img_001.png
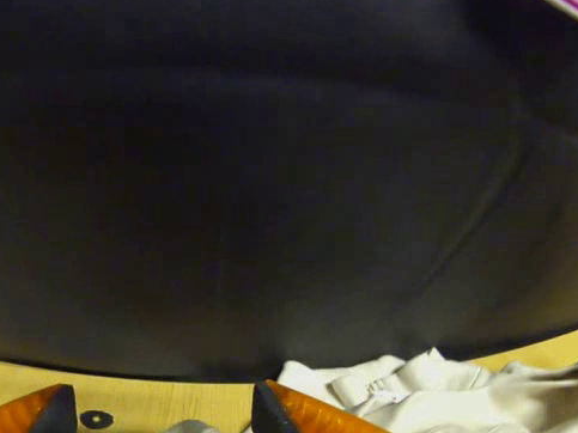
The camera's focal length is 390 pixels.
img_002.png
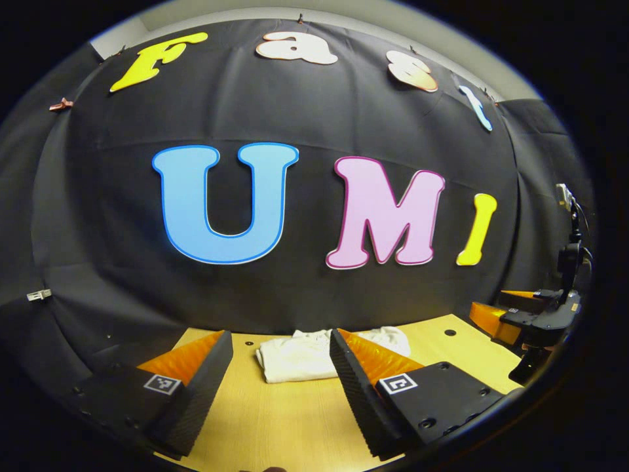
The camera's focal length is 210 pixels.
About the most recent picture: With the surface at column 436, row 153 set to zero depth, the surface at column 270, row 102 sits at -0.094 metres.
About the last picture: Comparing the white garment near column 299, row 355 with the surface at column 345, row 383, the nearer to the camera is the surface at column 345, row 383.
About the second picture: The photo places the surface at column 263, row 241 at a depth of 0.455 metres.
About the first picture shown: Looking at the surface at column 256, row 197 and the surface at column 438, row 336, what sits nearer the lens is the surface at column 256, row 197.
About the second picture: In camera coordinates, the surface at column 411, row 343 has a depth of 0.551 metres.
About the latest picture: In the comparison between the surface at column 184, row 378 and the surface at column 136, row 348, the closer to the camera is the surface at column 184, row 378.
